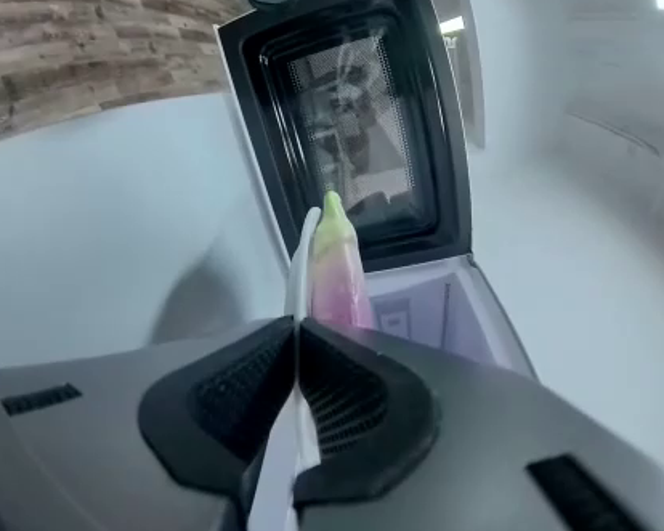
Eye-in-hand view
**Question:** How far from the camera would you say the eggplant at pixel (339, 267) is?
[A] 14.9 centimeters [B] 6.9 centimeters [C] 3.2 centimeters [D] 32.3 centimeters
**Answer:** [A]

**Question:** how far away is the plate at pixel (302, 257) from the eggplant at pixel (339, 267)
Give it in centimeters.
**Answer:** 2.3 centimeters

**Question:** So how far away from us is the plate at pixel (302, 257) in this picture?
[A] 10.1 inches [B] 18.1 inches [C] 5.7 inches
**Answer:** [C]

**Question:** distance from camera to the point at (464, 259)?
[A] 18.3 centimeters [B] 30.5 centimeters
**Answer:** [B]

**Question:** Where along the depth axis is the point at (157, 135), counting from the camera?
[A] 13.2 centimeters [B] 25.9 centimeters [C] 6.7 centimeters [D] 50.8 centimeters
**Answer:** [A]

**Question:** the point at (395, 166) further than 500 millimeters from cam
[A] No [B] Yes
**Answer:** [A]

